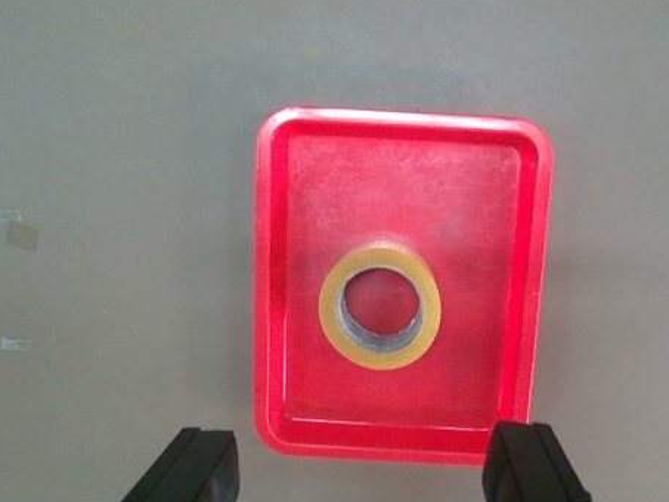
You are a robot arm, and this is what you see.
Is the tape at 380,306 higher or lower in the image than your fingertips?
higher

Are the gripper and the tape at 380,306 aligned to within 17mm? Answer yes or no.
no

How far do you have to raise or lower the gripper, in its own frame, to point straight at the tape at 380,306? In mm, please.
down by 35mm

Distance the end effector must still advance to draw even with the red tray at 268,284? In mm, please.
370mm

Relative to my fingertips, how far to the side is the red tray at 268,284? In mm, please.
left by 111mm

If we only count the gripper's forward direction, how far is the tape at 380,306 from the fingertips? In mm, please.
396mm

